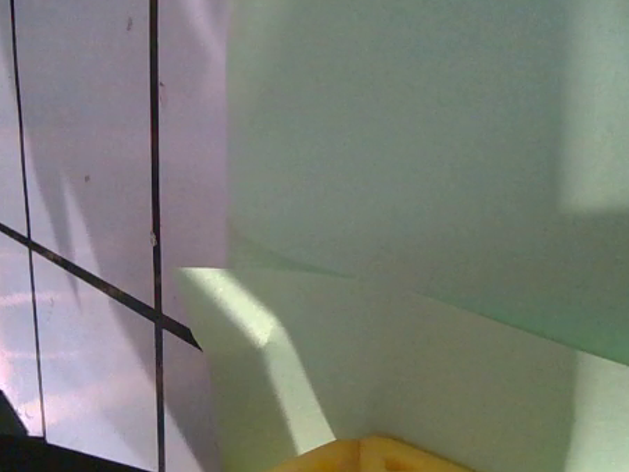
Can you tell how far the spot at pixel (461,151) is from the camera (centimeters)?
7.5 centimeters.
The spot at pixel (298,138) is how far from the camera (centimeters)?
9.9 centimeters.
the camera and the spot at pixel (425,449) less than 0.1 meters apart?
Yep.
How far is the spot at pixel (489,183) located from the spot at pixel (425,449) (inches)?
1.7 inches.
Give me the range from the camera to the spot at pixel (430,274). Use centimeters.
8.1 centimeters.
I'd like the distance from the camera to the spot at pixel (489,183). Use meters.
0.072 meters.
